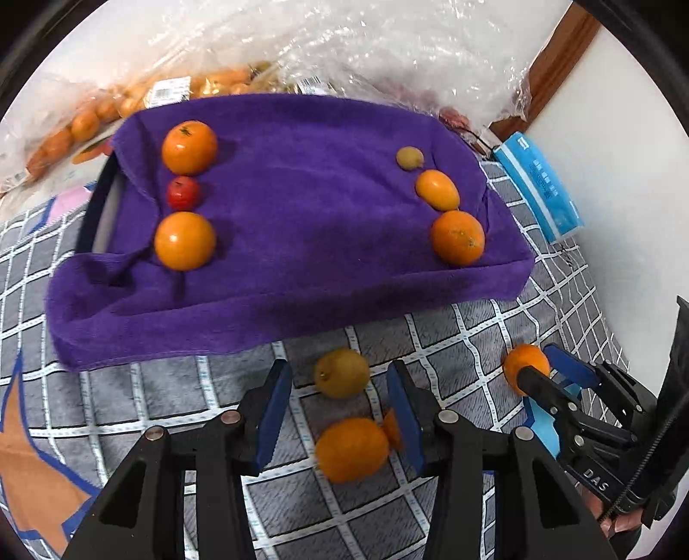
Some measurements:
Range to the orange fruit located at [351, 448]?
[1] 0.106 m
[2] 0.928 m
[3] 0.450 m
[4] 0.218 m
1
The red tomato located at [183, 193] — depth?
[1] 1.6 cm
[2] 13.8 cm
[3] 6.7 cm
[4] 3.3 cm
2
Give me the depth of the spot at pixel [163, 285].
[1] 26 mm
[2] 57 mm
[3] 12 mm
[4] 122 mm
4
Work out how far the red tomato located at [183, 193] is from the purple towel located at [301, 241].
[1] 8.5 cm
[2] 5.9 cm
1
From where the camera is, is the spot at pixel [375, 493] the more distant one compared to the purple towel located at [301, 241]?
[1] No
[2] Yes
1
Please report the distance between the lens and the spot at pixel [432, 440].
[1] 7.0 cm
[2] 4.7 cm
1
